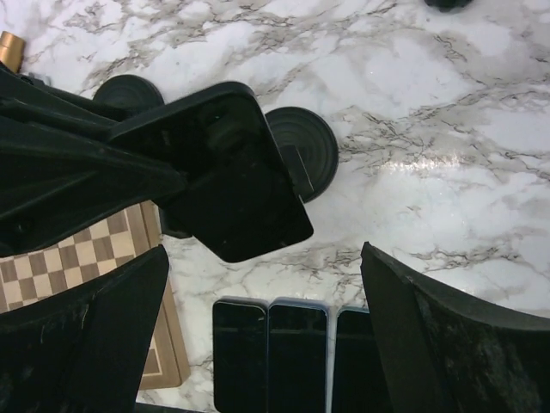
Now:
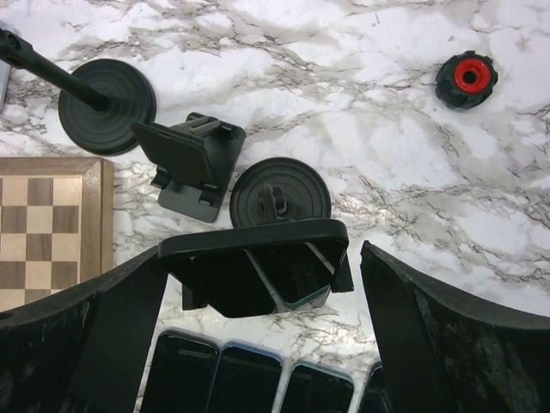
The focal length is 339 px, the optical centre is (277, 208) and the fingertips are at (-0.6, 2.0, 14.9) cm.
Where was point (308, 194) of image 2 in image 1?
[316, 146]
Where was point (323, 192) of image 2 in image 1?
[329, 140]
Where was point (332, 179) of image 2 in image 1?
[335, 124]
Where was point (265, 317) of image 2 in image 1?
[302, 272]
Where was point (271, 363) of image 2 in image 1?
[317, 315]
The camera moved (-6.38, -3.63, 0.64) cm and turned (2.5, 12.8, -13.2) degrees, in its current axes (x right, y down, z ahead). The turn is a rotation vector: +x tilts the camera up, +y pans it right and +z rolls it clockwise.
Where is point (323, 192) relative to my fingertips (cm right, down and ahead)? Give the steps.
Same point in image 1: (329, 140)
Lens distortion: small
Corrected for the turn = (329, 140) rotated by (-2.5, -12.8, 13.2) degrees = (266, 161)
Parallax in x = 266 − 323 = -57 px
Pixels from centre = 266 − 277 = -11 px
Depth = (focal length × move right − pixels from centre × move ahead) / parallax = (339 × (-6.38) − (-11) × 0.64) / (-57) = (-2162.82 − (-7.04)) / (-57) = -2155.78 / (-57) = 37.8 cm
Right of the camera = (x − centre x) × depth / focal length = (323 − 277) × 37.8 / 339 = 5.1 cm
Down from the camera = (y − centre y) × depth / focal length = (192 − 208) × 37.8 / 339 = -1.8 cm
From the fingertips = (right, down, depth) − fingertips = (5.1, -1.8, 37.8) − (-0.6, 2.0, 14.9) = (5.7, -3.8, 22.9) cm
Would closing now pinch that exact spot? no
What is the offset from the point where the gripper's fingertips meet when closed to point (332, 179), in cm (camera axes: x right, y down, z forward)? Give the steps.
Same point in image 1: (335, 124)
Lens distortion: small
Corrected for the turn = (335, 124) rotated by (-2.5, -12.8, 13.2) degrees = (275, 147)
Parallax in x = 275 − 332 = -57 px
Pixels from centre = 275 − 277 = -2 px
Depth = (focal length × move right − pixels from centre × move ahead) / parallax = (339 × (-6.38) − (-2) × 0.64) / (-57) = (-2162.82 − (-1.28)) / (-57) = -2161.54 / (-57) = 37.9 cm
Right of the camera = (x − centre x) × depth / focal length = (332 − 277) × 37.9 / 339 = 6.1 cm
Down from the camera = (y − centre y) × depth / focal length = (179 − 208) × 37.9 / 339 = -3.2 cm
From the fingertips = (right, down, depth) − fingertips = (6.1, -3.2, 37.9) − (-0.6, 2.0, 14.9) = (6.7, -5.2, 23.0) cm
Would closing now pinch that exact spot? no
